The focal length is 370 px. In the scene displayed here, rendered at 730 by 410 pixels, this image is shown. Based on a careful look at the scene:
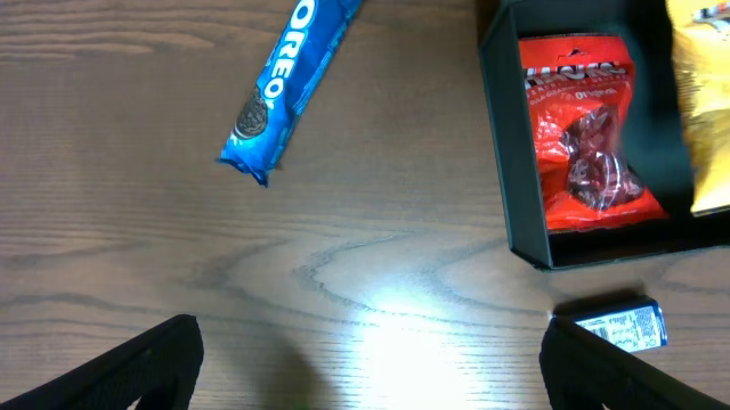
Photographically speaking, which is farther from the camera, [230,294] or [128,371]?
[230,294]

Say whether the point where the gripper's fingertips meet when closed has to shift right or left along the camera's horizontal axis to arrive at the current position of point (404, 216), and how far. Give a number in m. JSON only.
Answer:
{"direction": "right", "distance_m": 0.034}

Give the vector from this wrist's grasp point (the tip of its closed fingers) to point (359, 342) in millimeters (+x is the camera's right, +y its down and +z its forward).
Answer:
(-6, 94, 248)

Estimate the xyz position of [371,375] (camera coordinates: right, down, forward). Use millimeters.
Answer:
(3, 159, 344)

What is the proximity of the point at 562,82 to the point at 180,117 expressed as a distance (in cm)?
32.8

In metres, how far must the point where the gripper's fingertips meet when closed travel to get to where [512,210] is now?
0.25

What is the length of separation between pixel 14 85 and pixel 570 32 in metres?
0.52

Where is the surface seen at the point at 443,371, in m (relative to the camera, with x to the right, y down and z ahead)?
(0.069, 0.153, 0.338)

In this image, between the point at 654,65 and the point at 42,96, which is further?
the point at 42,96

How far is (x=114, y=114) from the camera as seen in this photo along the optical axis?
0.35 meters

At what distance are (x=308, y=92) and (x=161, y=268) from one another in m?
0.22

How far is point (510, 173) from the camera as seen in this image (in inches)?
11.59

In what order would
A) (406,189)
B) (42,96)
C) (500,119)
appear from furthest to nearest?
(42,96) > (406,189) > (500,119)

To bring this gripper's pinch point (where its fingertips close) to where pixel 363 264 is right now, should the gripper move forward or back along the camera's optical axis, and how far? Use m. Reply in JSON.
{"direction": "forward", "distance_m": 0.243}

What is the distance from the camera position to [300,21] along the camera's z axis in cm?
29.1

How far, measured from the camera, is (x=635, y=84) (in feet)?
1.00

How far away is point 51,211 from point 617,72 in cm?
52.1

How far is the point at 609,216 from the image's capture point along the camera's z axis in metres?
0.27

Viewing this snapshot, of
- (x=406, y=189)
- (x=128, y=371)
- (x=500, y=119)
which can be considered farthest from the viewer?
(x=406, y=189)

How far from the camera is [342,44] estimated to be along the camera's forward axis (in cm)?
32.8

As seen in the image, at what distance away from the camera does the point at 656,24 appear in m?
0.30

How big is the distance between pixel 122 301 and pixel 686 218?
20.26 inches

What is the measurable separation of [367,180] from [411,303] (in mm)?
118

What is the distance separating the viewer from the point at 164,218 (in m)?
0.35

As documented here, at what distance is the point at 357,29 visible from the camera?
1.071 ft

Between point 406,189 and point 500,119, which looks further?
point 406,189

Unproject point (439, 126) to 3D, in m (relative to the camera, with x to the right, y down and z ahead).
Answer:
(0.063, -0.069, 0.325)
